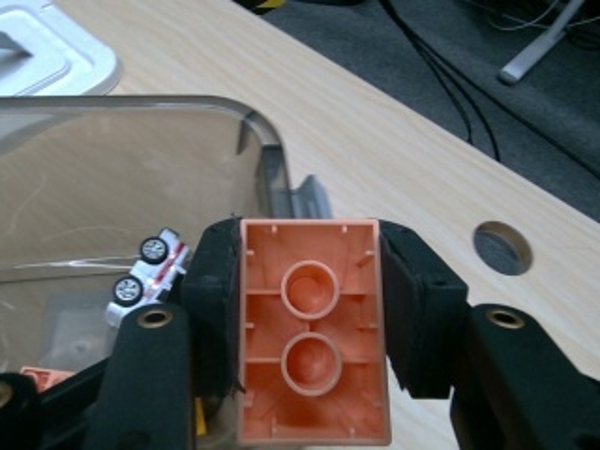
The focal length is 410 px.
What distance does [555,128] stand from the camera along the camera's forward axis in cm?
141.8

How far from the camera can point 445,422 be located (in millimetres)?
261

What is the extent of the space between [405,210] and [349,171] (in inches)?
2.26

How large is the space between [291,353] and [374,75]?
1449 millimetres

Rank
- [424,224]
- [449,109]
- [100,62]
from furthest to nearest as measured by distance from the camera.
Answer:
1. [449,109]
2. [100,62]
3. [424,224]

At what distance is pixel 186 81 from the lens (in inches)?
14.94

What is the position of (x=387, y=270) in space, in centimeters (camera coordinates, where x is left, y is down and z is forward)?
(-1.8, 0.9, 8.5)

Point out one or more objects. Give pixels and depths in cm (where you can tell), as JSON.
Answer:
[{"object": "small white toy car", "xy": [149, 269], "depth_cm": 22.9}, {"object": "clear plastic box", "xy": [44, 141]}, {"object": "orange brick", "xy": [312, 332], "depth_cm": 8.4}]

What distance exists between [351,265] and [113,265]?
0.23 metres

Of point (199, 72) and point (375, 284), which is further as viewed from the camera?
point (199, 72)

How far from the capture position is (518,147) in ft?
4.40

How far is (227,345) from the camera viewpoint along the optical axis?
0.235 feet

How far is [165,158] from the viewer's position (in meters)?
0.22

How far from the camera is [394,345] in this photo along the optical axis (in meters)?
0.08

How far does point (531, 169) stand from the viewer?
4.268ft

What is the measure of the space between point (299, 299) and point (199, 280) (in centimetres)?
2.6

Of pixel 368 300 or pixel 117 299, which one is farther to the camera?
pixel 117 299

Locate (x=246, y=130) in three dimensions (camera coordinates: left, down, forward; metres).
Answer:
(0.026, -0.045, 0.193)
